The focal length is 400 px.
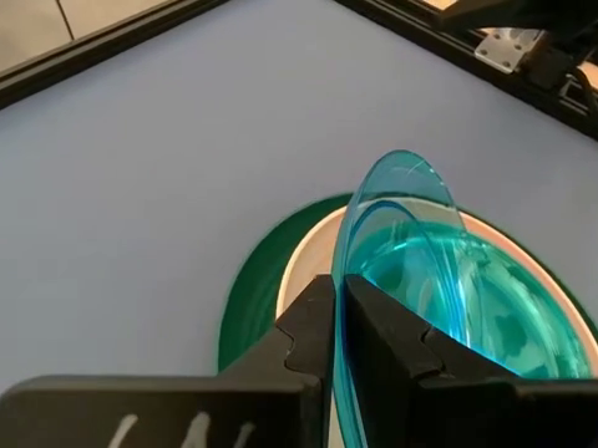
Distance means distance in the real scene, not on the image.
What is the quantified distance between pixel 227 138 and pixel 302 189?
8.5cm

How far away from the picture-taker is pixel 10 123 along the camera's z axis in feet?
1.09

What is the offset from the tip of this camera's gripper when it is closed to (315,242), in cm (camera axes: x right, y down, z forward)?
(-0.1, -1.0, 12.5)

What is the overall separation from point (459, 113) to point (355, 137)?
0.471 feet

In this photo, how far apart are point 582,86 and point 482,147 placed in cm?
17.8

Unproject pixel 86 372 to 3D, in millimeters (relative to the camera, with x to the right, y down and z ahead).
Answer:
(-127, 89, 238)

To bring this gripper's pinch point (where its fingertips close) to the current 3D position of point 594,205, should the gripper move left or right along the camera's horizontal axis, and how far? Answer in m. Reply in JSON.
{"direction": "right", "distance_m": 0.295}

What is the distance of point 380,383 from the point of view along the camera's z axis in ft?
0.24

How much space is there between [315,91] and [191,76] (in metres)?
0.13

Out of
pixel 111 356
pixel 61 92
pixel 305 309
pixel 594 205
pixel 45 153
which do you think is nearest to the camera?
pixel 305 309

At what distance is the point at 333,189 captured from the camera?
35.6cm

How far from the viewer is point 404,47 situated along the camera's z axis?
0.52 metres

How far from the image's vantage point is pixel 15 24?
5.640 ft

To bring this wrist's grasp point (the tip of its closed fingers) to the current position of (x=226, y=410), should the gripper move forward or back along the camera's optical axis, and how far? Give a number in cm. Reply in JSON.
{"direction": "back", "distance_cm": 7.5}

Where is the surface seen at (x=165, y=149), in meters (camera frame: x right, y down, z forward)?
(-0.115, -0.063, 0.347)

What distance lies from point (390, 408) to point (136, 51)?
0.44 meters

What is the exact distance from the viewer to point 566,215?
39.5 cm

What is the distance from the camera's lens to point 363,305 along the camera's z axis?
0.09 m

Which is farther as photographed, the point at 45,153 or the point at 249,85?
the point at 249,85

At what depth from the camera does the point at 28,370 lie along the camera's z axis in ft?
0.77

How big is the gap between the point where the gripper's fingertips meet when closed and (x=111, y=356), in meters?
0.20

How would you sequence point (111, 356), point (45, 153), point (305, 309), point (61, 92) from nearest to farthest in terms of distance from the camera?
point (305, 309)
point (111, 356)
point (45, 153)
point (61, 92)

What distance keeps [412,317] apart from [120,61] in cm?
41.9

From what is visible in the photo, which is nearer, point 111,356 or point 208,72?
point 111,356

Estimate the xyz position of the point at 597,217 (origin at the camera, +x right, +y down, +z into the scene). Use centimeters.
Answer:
(30.1, -0.7, 40.2)

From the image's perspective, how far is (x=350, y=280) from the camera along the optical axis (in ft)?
0.33
